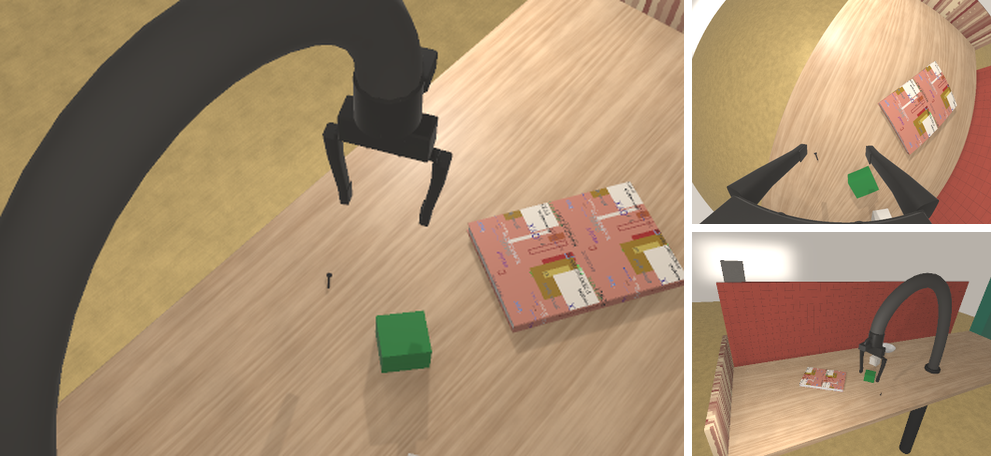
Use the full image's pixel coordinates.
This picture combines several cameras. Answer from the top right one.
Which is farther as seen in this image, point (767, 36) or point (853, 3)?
point (767, 36)

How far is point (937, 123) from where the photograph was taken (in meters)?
0.243

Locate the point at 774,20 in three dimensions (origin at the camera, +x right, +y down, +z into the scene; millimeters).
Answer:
(-849, -1151, 1024)

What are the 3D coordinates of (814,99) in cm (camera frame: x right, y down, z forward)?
(-6.2, -2.8, 26.6)

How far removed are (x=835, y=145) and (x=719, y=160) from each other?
219.3 centimetres

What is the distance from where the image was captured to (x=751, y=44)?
3.393 feet

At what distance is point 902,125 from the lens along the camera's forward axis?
0.805 ft

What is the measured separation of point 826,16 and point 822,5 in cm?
22.6

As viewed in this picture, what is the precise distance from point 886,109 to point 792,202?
0.378 m

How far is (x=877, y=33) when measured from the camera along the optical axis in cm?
26.0

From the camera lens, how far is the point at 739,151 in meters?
1.050

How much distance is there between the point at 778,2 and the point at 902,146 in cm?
209.3

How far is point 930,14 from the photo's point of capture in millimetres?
253

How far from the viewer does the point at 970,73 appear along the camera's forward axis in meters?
0.251

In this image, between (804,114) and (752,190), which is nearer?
(752,190)

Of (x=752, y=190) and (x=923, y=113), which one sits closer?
(x=752, y=190)

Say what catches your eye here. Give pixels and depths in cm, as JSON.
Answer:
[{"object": "book", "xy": [919, 107], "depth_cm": 24.4}, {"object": "block", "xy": [862, 182], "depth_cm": 22.4}, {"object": "cube", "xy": [880, 215], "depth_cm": 24.1}]

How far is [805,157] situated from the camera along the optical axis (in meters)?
0.268
